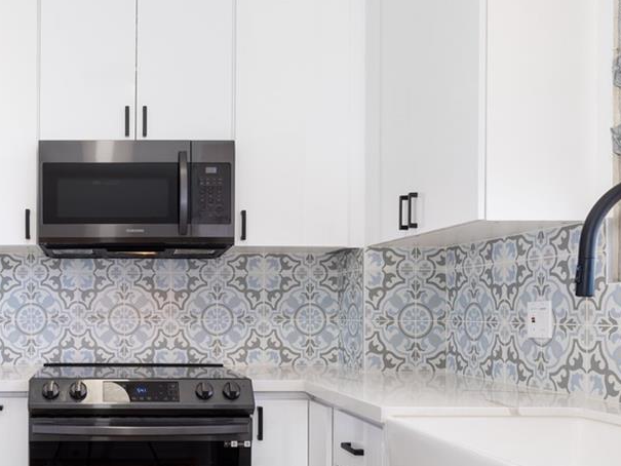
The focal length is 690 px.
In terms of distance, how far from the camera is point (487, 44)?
6.78ft

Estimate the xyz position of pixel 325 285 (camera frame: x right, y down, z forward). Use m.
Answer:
(0.04, 0.24, 3.13)

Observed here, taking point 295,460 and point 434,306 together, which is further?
point 434,306

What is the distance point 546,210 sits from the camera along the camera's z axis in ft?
6.84

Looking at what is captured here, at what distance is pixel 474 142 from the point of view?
2.06m

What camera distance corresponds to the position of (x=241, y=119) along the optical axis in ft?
8.94

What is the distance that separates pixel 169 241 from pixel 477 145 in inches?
43.6

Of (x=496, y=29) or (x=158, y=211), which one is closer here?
(x=496, y=29)

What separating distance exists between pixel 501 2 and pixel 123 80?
4.23ft

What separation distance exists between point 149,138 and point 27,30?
62 cm

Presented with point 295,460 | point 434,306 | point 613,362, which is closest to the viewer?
point 613,362

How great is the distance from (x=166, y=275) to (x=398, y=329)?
0.98 m

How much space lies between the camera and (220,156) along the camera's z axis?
2.59 m

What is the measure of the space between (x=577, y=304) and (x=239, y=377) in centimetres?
103

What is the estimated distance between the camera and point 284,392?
98.5 inches

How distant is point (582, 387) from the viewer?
213cm

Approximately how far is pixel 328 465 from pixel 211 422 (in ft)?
1.38

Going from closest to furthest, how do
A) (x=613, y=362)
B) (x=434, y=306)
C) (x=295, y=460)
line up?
(x=613, y=362), (x=295, y=460), (x=434, y=306)

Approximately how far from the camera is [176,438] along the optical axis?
88.7 inches

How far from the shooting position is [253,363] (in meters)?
2.96

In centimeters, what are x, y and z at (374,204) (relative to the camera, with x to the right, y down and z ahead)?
(20, -10, 276)

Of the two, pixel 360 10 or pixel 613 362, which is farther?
pixel 360 10

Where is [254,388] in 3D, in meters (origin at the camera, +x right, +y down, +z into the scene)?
(-0.21, 0.55, 2.44)
